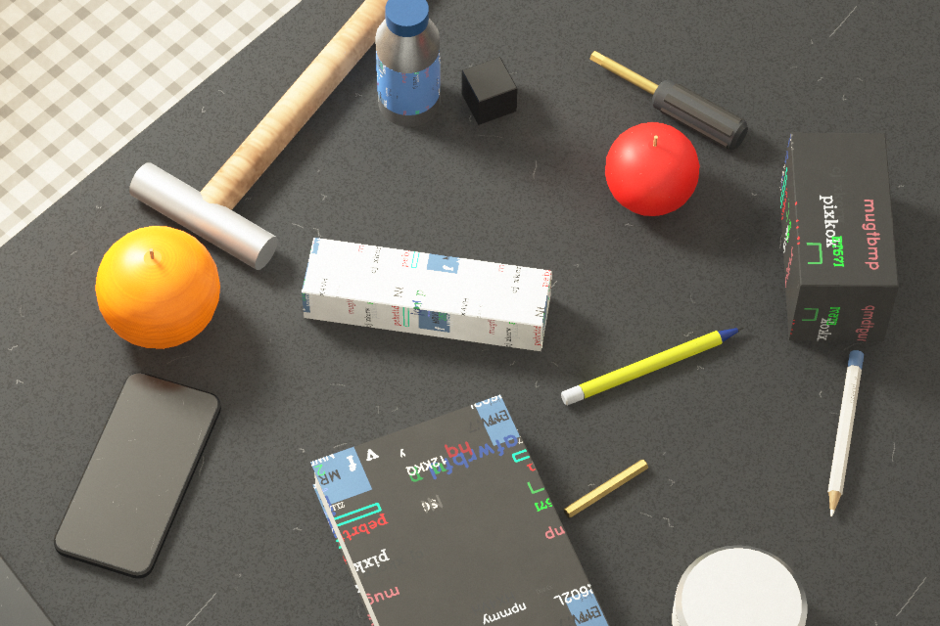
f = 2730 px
the phone at (137,475) ↔ the bottle at (407,64) distance (cm): 35
sensor-to-bottle at (407,64) distance (cm): 191
the phone at (137,475) depth estimate (cm): 182
distance from camera to the box at (427,293) (cm): 186
farther one between the pencil at (845,428) and the point at (151,111): point at (151,111)
the box at (427,293) → the pencil at (845,428) length (cm): 30
